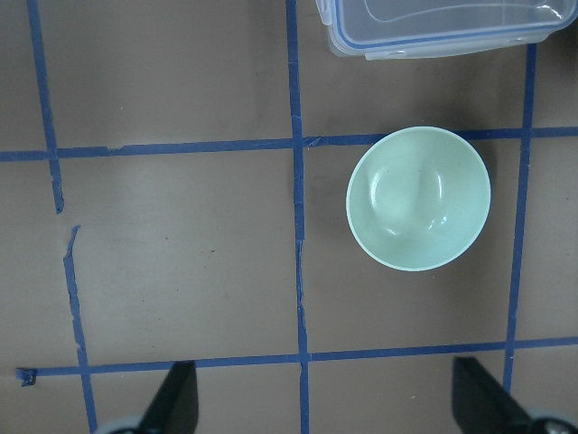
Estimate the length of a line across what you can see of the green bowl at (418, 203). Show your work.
True size ≈ 13.7 cm
Edge pixels: (365, 251), (471, 146)
Apparent size = √((471 - 365)² + (251 - 146)²) = 149 px
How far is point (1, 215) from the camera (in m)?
0.433
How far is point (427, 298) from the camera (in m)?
0.473
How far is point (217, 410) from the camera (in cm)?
49.2
